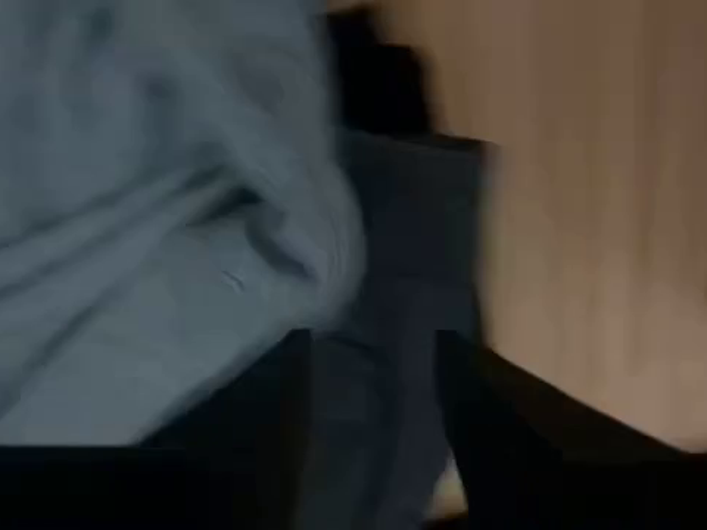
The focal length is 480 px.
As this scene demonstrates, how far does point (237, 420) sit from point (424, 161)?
12.7 cm

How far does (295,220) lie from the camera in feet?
0.56

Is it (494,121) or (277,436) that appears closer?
(277,436)

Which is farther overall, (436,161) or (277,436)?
(436,161)

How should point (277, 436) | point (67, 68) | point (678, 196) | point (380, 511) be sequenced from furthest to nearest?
1. point (678, 196)
2. point (380, 511)
3. point (67, 68)
4. point (277, 436)

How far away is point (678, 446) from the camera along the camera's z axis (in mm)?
348

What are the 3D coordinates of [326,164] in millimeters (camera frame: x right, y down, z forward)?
(-10, -37, 173)

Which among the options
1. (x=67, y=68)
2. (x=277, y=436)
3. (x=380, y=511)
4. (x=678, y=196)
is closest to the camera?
(x=277, y=436)

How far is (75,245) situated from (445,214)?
13.9 cm

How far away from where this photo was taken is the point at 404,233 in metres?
0.18

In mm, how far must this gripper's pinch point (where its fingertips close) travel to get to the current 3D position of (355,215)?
82

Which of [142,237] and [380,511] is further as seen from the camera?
[380,511]

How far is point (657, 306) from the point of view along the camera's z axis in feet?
0.99

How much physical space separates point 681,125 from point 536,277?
0.11 m

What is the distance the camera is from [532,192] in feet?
0.87

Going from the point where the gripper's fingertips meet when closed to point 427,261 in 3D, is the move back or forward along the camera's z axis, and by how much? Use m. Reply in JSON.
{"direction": "forward", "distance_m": 0.076}

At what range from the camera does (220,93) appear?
16.2 centimetres

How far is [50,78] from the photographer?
0.543 feet

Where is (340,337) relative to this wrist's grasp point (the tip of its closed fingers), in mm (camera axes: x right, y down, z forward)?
(-10, 13, 98)

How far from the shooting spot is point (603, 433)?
63 millimetres

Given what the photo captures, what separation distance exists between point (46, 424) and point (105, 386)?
3.0 centimetres

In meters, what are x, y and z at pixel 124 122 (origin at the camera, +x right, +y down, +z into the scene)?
(-0.085, -0.053, 0.170)

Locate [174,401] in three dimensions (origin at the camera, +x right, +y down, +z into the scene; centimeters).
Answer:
(-7.5, 5.7, 19.4)

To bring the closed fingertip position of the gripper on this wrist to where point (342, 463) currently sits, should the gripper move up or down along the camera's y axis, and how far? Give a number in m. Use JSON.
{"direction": "down", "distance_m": 0.071}

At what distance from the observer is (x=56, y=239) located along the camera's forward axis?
6.79 inches

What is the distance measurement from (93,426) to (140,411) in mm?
20

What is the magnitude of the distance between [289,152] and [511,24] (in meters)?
0.14
